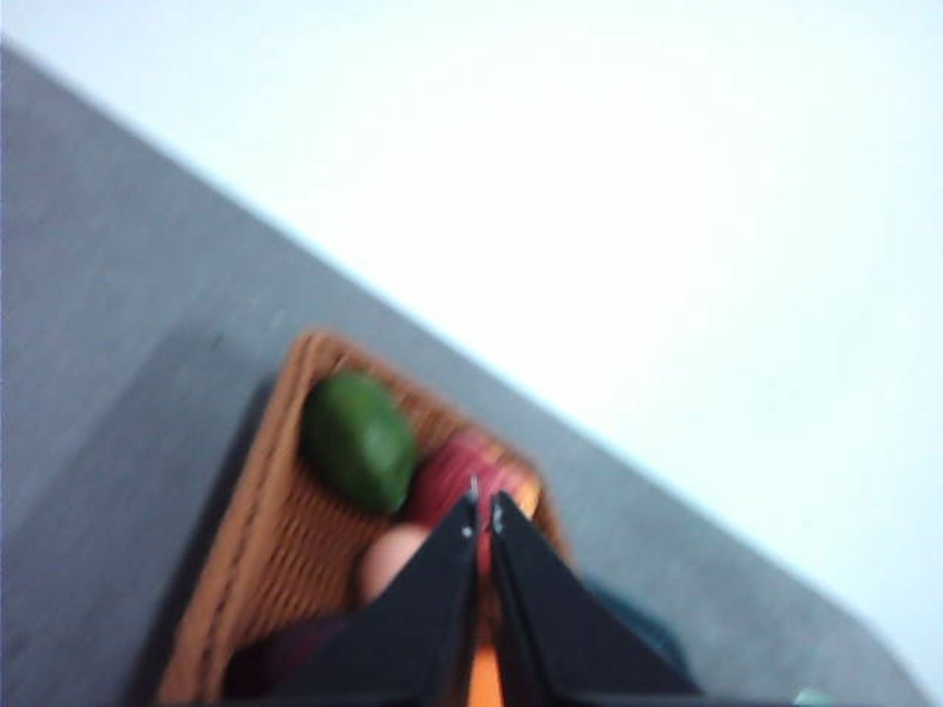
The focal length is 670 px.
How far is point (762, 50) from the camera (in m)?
0.67
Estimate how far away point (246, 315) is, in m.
0.50
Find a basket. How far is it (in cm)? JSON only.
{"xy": [289, 544], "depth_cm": 32.4}
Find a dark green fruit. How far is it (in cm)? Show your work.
Position in the image: (358, 441)
Opposite edges: (317, 385), (401, 502)
Apparent size = sqrt((401 - 317)**2 + (502 - 385)**2) = 144 px
Physical size ~ 8.0 cm
Distance = focal length * physical size / apparent size = 670 * 8.0 / 144 = 37.2 cm
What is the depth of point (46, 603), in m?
0.24
